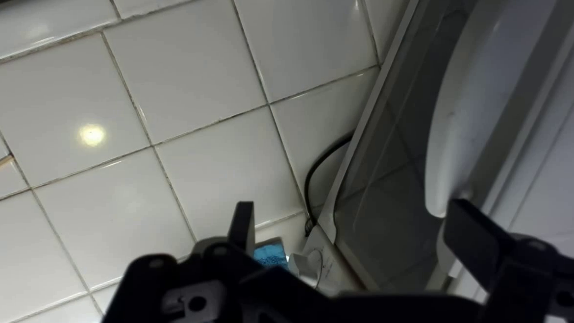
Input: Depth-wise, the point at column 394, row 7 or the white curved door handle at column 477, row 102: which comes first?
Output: white curved door handle at column 477, row 102
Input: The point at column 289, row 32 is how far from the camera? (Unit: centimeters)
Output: 32.7
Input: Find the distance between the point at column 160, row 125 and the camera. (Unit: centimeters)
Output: 32.5
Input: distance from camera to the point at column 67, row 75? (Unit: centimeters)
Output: 30.4
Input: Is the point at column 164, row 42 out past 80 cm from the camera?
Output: No.
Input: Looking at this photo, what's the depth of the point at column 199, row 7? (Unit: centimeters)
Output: 31.1
